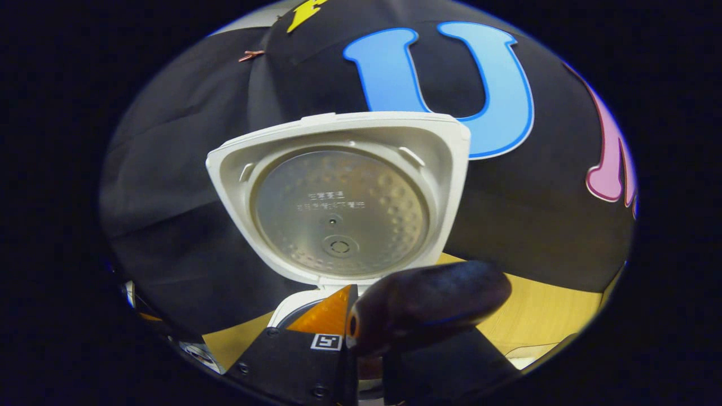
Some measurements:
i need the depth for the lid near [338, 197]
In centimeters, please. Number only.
15
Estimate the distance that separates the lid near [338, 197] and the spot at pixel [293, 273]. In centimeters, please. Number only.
14
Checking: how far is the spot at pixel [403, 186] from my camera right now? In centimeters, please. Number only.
13
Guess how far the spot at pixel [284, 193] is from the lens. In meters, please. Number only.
0.14
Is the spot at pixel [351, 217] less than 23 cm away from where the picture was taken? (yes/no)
Yes
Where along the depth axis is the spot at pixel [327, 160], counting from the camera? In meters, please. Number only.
0.12
